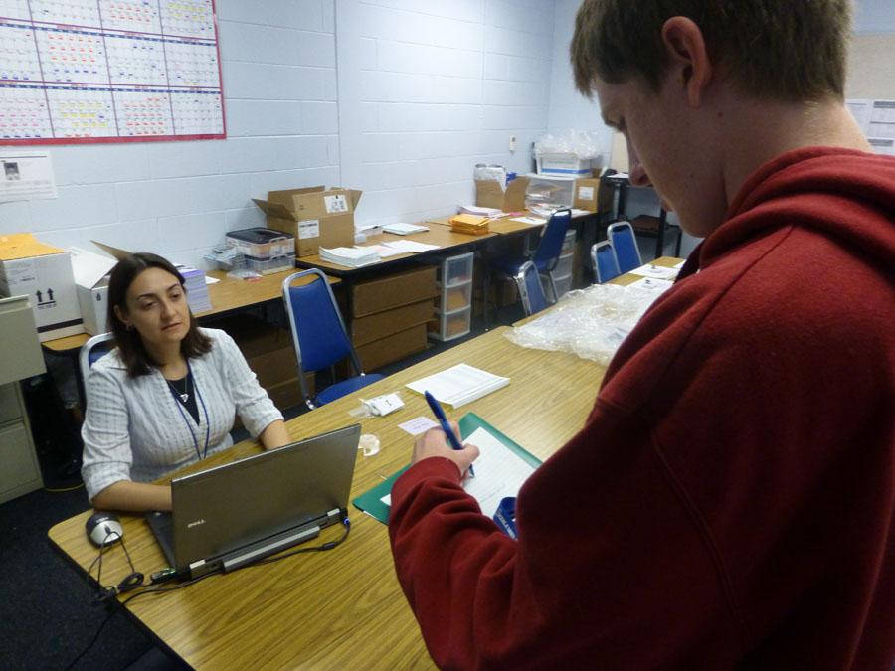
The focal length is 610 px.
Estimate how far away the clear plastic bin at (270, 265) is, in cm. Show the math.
Edges: (245, 265), (295, 262)
Real span ~ 28.3 cm
Span in the image = sqrt((295 - 245)**2 + (265 - 262)**2) = 50 px
Distance from the camera = focal length * real span / span in the image = 610 * 28.3 / 50 = 345.3 cm
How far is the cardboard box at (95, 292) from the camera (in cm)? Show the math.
Edges: (92, 250), (103, 333)
Real span ~ 33.8 cm
Span in the image = sqrt((103 - 92)**2 + (333 - 250)**2) = 84 px
Distance from the camera = focal length * real span / span in the image = 610 * 33.8 / 84 = 245.5 cm
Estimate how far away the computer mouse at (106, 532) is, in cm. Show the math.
Edges: (85, 530), (123, 530)
Real span ~ 7.7 cm
Span in the image = 123 - 85 = 38 px
Distance from the camera = focal length * real span / span in the image = 610 * 7.7 / 38 = 123.6 cm
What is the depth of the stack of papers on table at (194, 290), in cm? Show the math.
Edges: (183, 266), (199, 314)
Real span ~ 22.8 cm
Span in the image = sqrt((199 - 183)**2 + (314 - 266)**2) = 51 px
Distance from the camera = focal length * real span / span in the image = 610 * 22.8 / 51 = 272.7 cm
